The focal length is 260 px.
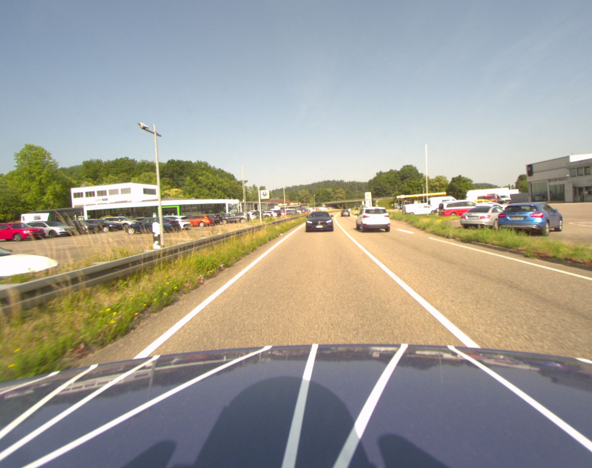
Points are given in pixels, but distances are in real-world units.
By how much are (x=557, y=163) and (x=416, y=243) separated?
194 ft

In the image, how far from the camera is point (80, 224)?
1138 inches

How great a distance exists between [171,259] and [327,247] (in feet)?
21.9

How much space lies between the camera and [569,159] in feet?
145

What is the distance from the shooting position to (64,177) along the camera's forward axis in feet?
251

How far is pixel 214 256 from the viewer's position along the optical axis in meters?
7.72

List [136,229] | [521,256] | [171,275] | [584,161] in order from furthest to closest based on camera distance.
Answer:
[584,161]
[136,229]
[521,256]
[171,275]

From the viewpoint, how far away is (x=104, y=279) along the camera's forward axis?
4.40 metres

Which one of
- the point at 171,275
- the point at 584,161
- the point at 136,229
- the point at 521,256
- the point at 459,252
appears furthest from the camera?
the point at 584,161

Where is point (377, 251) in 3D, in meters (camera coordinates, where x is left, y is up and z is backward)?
(-3.16, -0.67, -10.04)

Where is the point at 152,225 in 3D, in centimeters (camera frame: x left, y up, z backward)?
(1274, 86, -2479)

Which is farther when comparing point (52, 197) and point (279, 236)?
point (52, 197)

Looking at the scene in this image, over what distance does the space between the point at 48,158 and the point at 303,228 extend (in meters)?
79.7

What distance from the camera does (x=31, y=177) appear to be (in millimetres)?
66957

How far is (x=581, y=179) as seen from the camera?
124ft

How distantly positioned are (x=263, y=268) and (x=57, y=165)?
289 feet

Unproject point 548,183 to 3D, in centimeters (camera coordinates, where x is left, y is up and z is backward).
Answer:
(-5176, 1022, -4942)

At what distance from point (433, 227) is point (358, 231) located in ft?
16.0

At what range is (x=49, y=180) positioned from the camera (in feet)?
224

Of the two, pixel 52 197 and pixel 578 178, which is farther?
pixel 52 197

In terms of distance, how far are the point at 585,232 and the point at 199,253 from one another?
17.9 meters

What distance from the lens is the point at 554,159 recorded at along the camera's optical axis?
47.3 meters

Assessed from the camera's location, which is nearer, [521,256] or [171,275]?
[171,275]
